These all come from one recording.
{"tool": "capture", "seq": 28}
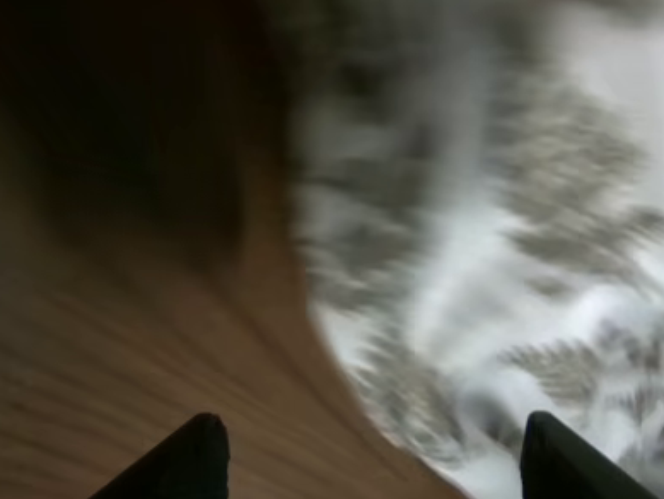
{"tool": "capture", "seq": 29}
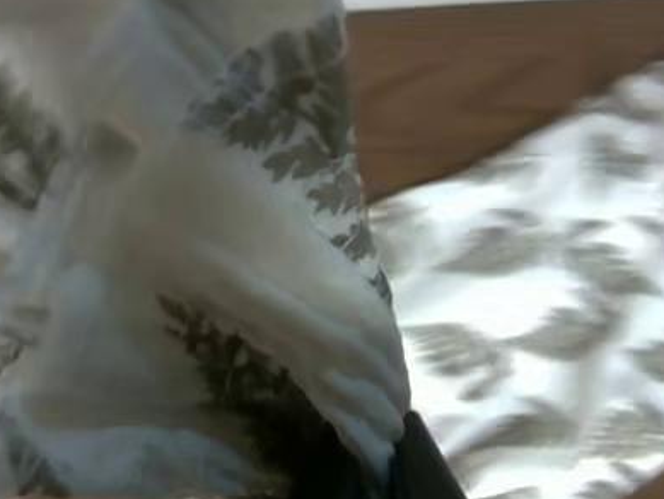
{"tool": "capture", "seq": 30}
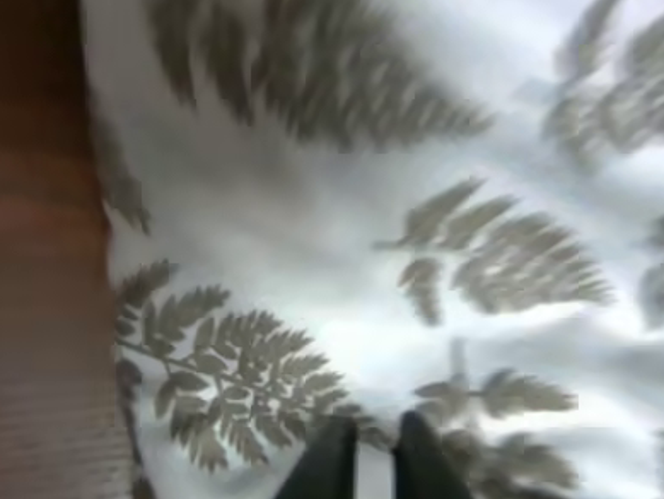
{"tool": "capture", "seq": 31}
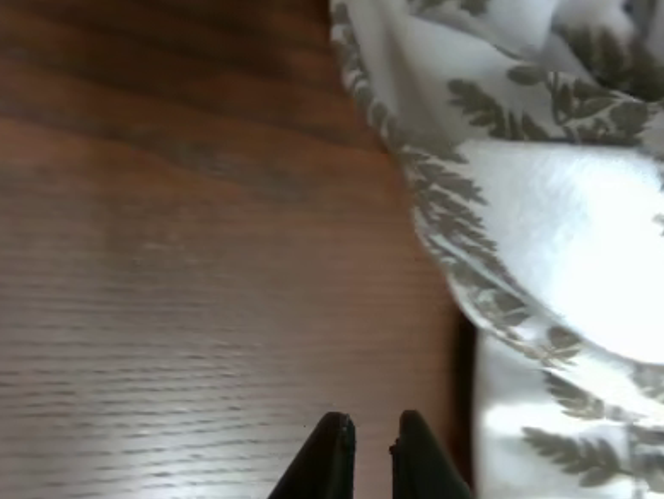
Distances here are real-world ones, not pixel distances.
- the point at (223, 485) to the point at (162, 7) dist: 5.9 inches.
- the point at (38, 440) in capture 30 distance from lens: 7.0 inches.
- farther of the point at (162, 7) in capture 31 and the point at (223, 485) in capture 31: The point at (223, 485) in capture 31.
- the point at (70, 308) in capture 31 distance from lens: 6.4 inches.
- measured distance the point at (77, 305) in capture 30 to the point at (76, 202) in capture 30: 1.3 inches.
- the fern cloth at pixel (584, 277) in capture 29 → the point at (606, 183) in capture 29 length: 3.6 inches.
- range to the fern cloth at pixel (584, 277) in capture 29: 17.0 inches.
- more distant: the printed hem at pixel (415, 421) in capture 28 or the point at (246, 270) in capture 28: The printed hem at pixel (415, 421) in capture 28.
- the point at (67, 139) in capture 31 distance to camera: 6.1 inches.
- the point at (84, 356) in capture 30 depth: 7.0 inches.
